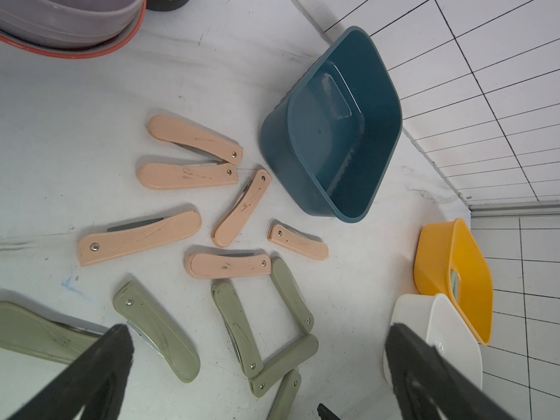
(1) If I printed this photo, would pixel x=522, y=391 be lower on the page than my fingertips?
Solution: Yes.
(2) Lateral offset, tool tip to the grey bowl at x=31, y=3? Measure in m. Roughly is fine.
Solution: 0.11 metres to the left.
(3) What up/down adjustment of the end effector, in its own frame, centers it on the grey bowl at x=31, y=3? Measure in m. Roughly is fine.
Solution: 0.10 metres up.
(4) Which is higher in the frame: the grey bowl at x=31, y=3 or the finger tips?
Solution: The grey bowl at x=31, y=3.
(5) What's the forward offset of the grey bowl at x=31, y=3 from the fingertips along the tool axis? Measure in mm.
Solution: 92 millimetres.
